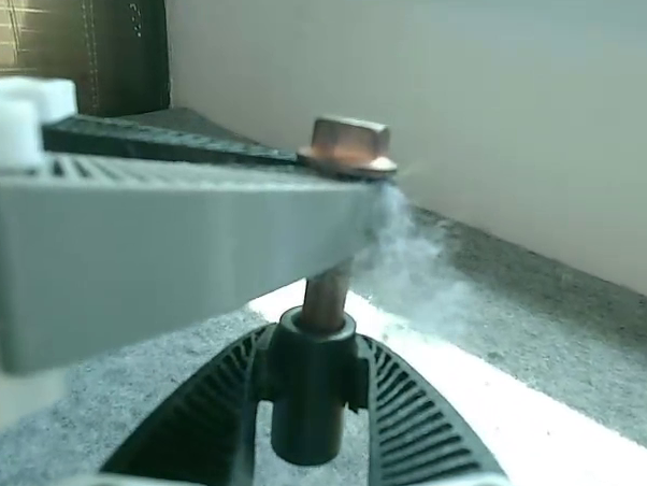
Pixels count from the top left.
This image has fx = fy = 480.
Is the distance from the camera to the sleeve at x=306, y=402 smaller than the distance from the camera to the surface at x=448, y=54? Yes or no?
Yes.
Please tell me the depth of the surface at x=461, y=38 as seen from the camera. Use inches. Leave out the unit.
17.5
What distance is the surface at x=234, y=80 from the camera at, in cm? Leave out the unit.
64.9
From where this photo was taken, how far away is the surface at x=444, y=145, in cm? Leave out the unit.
49.1
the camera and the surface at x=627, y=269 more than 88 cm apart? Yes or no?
No.
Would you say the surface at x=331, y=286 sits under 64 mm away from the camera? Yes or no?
No.
